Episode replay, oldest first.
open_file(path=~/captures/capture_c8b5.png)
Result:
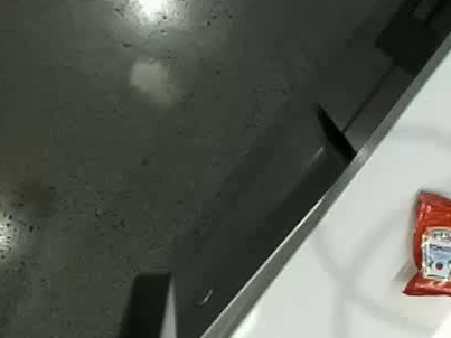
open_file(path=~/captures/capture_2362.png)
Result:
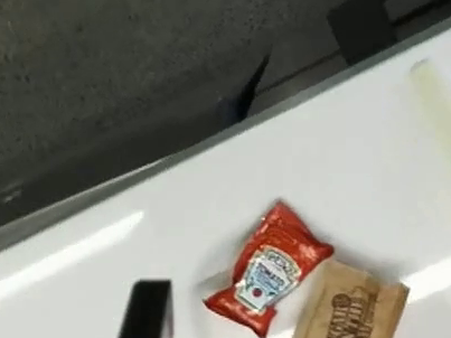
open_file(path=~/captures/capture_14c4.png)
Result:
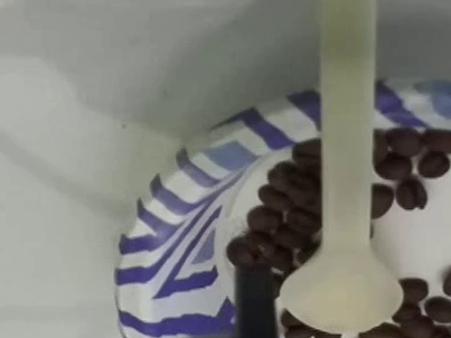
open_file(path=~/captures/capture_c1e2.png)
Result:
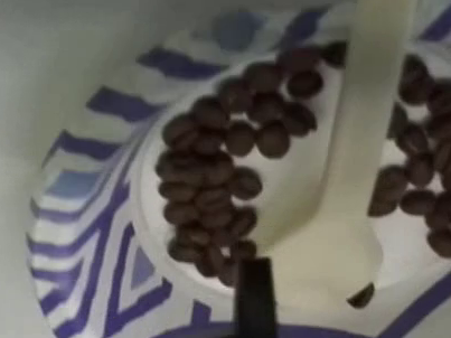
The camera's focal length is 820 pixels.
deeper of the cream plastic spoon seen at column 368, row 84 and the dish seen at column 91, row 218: the dish
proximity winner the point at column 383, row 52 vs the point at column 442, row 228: the point at column 383, row 52
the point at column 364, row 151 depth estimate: 0.6 ft
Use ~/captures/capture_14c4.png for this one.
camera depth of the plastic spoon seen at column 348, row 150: 0.6 ft
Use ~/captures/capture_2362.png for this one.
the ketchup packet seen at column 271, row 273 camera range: 1.4 ft
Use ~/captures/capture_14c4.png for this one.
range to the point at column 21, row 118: 0.8 ft
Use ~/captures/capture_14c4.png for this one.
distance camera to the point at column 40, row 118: 0.8 ft
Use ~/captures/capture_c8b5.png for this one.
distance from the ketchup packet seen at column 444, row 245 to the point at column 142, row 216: 3.1 ft
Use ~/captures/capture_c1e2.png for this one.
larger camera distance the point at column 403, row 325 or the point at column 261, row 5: the point at column 403, row 325
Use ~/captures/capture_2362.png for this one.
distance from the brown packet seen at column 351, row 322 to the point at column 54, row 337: 0.5 ft
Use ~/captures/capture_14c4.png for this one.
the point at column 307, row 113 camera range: 0.6 ft
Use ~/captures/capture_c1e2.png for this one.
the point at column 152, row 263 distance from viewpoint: 0.8 ft
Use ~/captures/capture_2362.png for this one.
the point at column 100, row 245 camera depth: 1.4 ft
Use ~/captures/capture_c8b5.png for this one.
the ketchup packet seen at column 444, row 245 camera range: 1.7 ft
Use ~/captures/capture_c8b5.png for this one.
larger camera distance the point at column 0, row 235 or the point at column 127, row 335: the point at column 0, row 235
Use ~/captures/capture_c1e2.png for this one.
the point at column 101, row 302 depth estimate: 0.7 ft
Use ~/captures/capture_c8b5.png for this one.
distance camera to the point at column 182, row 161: 4.5 ft
